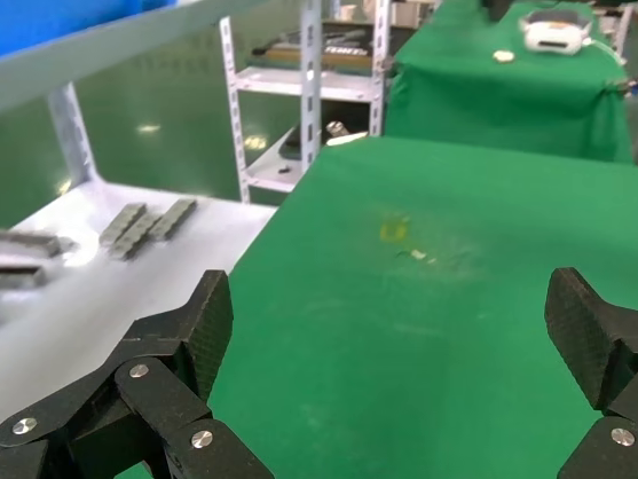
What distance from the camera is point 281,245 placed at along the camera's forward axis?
1.923 feet

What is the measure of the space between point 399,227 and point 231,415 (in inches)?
12.25

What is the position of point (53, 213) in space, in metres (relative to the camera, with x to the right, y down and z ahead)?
(-0.421, -0.041, 0.821)

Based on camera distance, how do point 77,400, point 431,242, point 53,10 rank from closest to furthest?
point 77,400, point 53,10, point 431,242

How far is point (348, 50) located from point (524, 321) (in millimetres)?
1149

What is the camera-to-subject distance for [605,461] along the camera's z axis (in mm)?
75

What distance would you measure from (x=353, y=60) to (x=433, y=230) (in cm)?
95.6

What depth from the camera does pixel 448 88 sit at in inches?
48.74

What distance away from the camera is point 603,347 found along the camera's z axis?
117 mm

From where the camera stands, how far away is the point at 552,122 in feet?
3.869

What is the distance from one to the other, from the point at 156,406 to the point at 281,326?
1.266 ft

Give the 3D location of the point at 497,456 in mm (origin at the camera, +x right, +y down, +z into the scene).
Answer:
(137, 166, 366)

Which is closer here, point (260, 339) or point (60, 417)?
point (60, 417)

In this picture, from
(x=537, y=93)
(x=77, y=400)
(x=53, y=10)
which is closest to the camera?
(x=77, y=400)

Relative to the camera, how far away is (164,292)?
2.194ft

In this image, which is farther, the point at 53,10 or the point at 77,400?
the point at 53,10

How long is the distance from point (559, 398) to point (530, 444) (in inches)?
2.26

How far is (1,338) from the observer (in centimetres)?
60.0

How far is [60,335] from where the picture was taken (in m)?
0.605

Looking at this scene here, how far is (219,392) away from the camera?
16.57 inches

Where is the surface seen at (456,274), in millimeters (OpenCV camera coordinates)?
(152, 38, 539)

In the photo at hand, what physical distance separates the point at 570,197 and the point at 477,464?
1.446 ft

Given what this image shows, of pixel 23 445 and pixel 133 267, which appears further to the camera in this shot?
pixel 133 267
